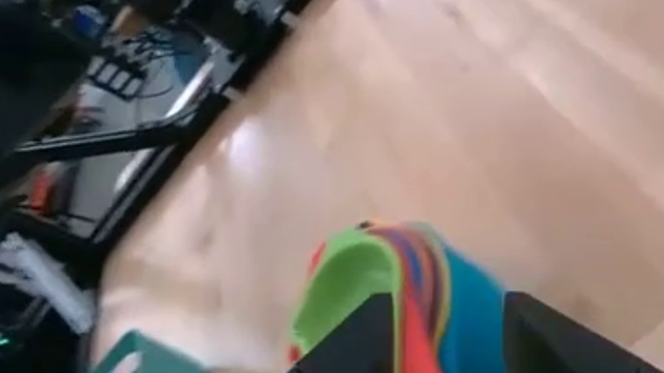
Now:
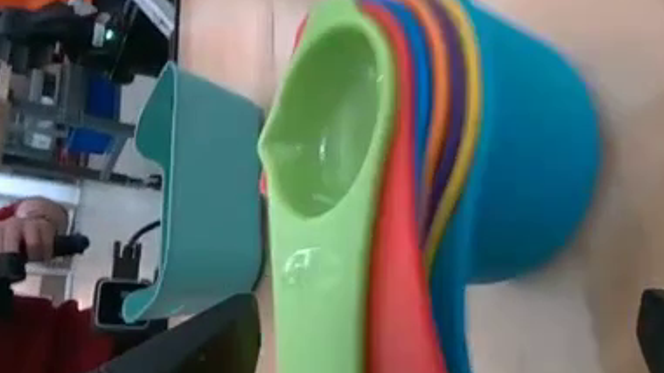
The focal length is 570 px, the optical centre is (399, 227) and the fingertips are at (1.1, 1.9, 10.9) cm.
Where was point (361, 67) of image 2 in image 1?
[364, 271]
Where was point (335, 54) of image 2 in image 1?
[347, 264]
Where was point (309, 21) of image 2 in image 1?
[326, 248]
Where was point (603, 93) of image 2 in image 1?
[509, 289]
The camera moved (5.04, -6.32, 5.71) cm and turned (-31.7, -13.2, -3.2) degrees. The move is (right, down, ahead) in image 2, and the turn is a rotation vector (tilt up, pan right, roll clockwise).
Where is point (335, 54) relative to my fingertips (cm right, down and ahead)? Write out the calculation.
In image 1: (347, 264)
Lens distortion: small
With the camera's turn undone = (347, 264) rotated by (31.7, 13.2, 3.2) degrees = (492, -78)
Shift in x = 492 − 335 = 157 px
Pixels from centre = 492 − 399 = 93 px
Depth = (focal length × move right − pixels from centre × move ahead) / shift = (570 × 5.04 − 93 × 5.71) / 157 = (2872.8 − 531.03) / 157 = 2341.77 / 157 = 14.9 cm
Right of the camera = (x − centre x) × depth / focal length = (335 − 399) × 14.9 / 570 = -1.7 cm
Down from the camera = (y − centre y) × depth / focal length = (54 − 227) × 14.9 / 570 = -4.5 cm
Offset = (right, down, depth) − fingertips = (-1.7, -4.5, 14.9) − (1.1, 1.9, 10.9) = (-2.8, -6.4, 4.0) cm
Between the fingers? no
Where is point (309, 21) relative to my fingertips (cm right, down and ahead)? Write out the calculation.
In image 1: (326, 248)
Lens distortion: small
With the camera's turn undone = (326, 248) rotated by (31.7, 13.2, 3.2) degrees = (469, -99)
Shift in x = 469 − 309 = 160 px
Pixels from centre = 469 − 399 = 70 px
Depth = (focal length × move right − pixels from centre × move ahead) / shift = (570 × 5.04 − 70 × 5.71) / 160 = (2872.8 − 399.7) / 160 = 2473.1 / 160 = 15.5 cm
Right of the camera = (x − centre x) × depth / focal length = (309 − 399) × 15.5 / 570 = -2.4 cm
Down from the camera = (y − centre y) × depth / focal length = (21 − 227) × 15.5 / 570 = -5.6 cm
Offset = (right, down, depth) − fingertips = (-2.4, -5.6, 15.5) − (1.1, 1.9, 10.9) = (-3.5, -7.5, 4.6) cm
Between the fingers? no
